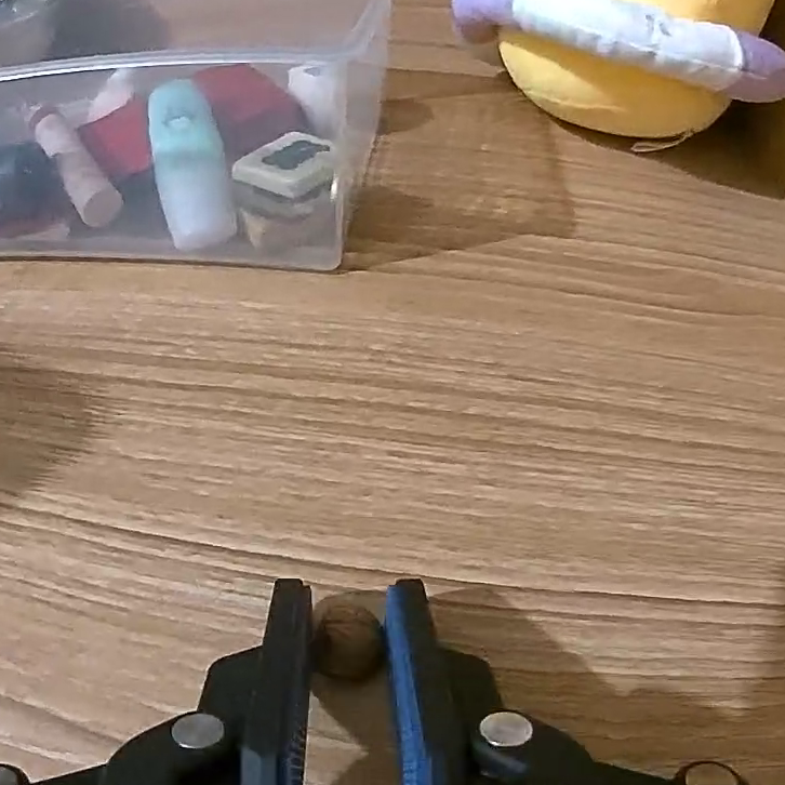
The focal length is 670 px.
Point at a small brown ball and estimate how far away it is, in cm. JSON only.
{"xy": [348, 644], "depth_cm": 11.9}
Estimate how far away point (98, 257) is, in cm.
21.6
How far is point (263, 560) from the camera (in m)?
0.14
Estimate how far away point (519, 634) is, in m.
0.13
